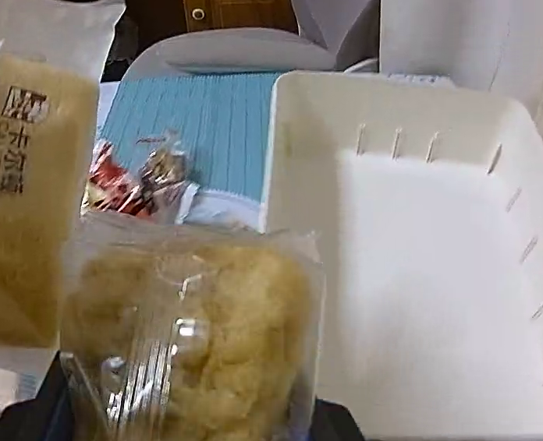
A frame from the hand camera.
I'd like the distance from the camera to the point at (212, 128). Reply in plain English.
The depth is 50.5 cm.
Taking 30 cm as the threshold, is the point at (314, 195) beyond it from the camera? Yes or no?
yes
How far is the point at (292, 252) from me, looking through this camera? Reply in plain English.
Depth: 10.3 cm.
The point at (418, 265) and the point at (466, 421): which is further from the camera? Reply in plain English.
The more distant is the point at (418, 265).
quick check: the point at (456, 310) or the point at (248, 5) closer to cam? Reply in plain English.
The closer one is the point at (456, 310).
